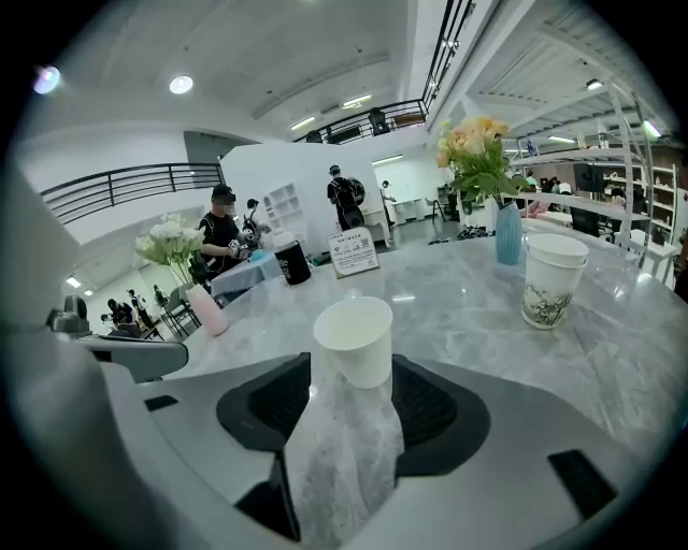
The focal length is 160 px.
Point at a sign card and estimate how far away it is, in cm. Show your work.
Position in the image: (355, 251)
Edges: (332, 257), (373, 245)
Size in pixels = √((373 - 332)² + (257 - 245)²) = 43 px
Real size ≈ 11.5 cm
Distance = focal length · real size / size in pixels = 160 · 11.5 / 43 = 42.8 cm
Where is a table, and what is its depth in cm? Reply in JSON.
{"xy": [450, 313], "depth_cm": 20.6}
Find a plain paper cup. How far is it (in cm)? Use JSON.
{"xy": [352, 342], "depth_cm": 11.9}
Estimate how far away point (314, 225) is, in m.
3.472
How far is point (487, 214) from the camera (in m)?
2.060
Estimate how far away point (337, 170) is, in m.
2.611
